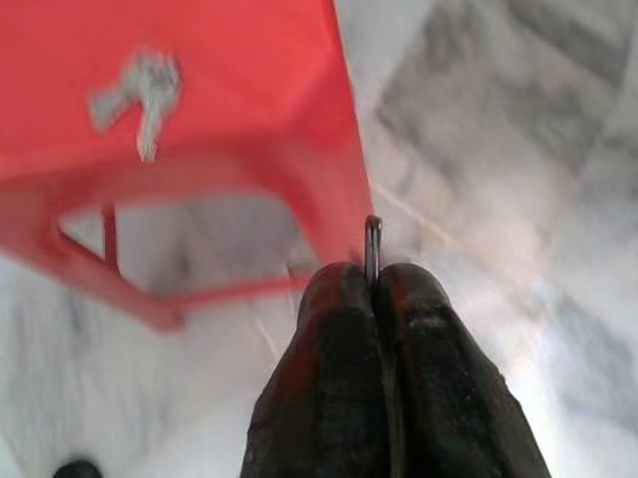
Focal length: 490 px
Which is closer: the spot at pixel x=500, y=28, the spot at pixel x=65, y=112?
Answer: spot at pixel x=65, y=112
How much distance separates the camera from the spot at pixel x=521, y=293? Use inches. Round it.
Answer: 26
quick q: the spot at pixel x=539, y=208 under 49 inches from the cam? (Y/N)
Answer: Y
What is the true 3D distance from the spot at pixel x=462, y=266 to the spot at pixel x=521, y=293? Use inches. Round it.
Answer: 4
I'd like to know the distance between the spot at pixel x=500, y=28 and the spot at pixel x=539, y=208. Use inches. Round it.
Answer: 12
